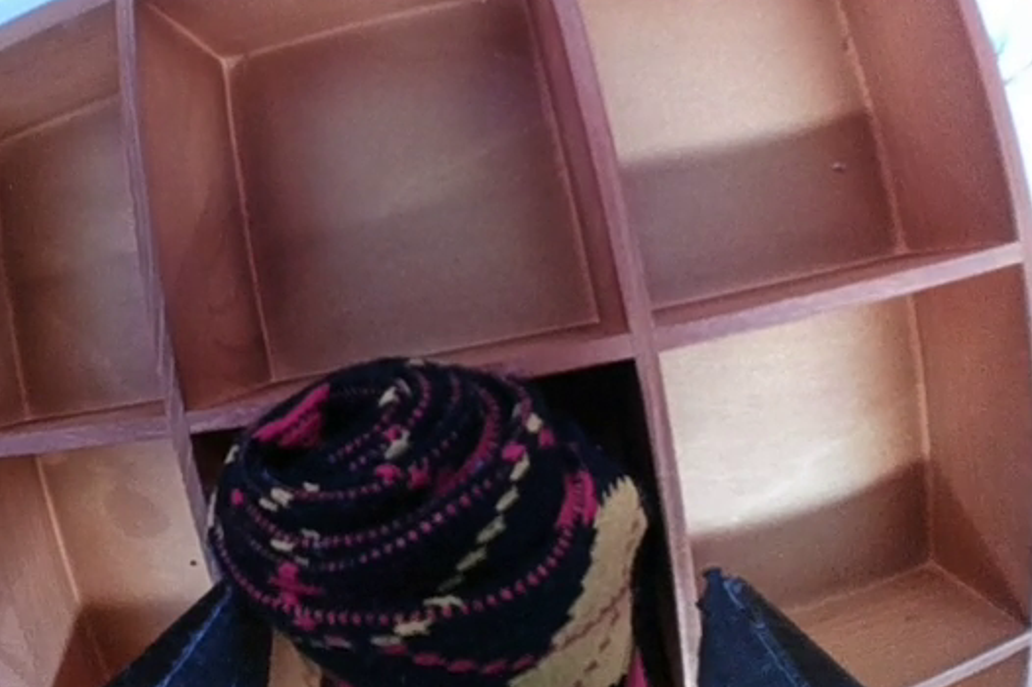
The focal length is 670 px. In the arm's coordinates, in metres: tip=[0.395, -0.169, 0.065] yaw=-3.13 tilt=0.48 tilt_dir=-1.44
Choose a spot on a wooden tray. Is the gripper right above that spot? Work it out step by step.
Wooden tray: at (636, 128)
Where the gripper would land: (482, 614)
Offset right in the image ≈ 0.034 m
Offset up in the image ≈ 0.089 m
Image right, in the arm's axes = (cos(yaw), sin(yaw)) = (cos(-3.13), sin(-3.13)) = (-1.000, -0.012)
Image up, in the arm's axes = (-sin(yaw), cos(yaw)) = (0.012, -1.000)
Move = offset right · image right + offset up · image up = 0.034 · (-1.000, -0.012) + 0.089 · (0.012, -1.000) = (-0.033, -0.089) m
New position = tip + move = (0.395, -0.169) + (-0.033, -0.089) = (0.362, -0.258) m
Distance to move = √((-0.033)² + (-0.089)²) = 0.095 m
Lined up (within 0.02 m)? 0.095 ≥ 0.02, so no
